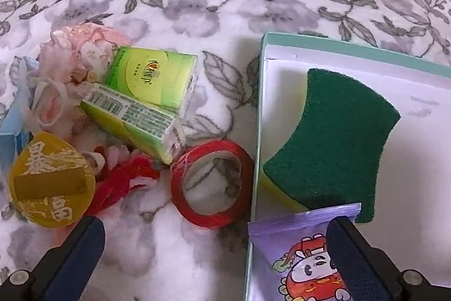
- To get to the red tape roll in this view, which way must the green sponge slide, left or right?
- Left.
- I'm curious, is the red tape roll wider than 20 millimeters?
- Yes.
